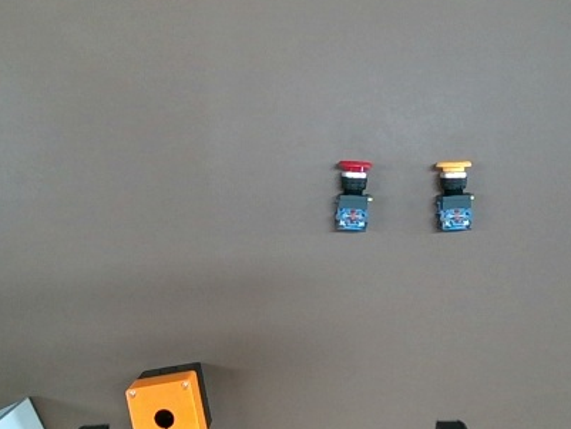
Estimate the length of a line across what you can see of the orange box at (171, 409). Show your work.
Real span ≈ 8.3 cm
Endpoints: (130, 417), (207, 403)
Apparent span = √((207 − 130)² + (417 − 403)²) = 78 px
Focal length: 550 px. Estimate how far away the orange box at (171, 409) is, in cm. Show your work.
Depth = focal length × real span / apparent span = 550 × 8.3 / 78 = 58.5 cm
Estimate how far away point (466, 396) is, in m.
0.655
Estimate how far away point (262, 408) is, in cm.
65.6
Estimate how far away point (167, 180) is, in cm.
63.2
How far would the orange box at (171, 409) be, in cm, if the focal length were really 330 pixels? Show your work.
Depth = focal length × real span / apparent span = 330 × 8.3 / 78 = 35.1 cm
